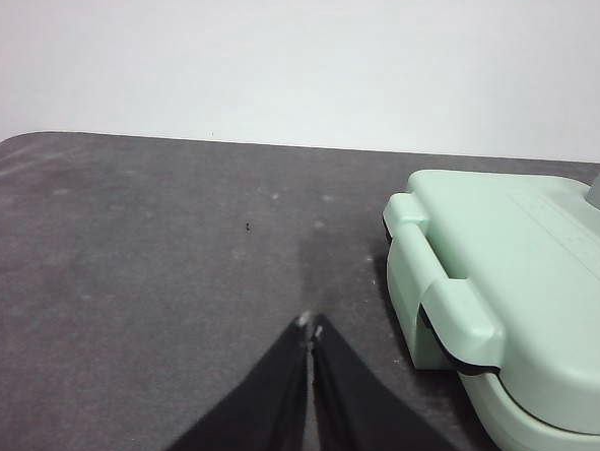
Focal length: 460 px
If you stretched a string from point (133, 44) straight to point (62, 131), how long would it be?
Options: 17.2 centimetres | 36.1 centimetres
17.2 centimetres
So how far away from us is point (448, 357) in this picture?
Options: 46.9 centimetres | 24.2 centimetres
24.2 centimetres
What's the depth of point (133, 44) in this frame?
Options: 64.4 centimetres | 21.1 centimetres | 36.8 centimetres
64.4 centimetres
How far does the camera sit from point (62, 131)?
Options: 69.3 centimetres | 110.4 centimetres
69.3 centimetres
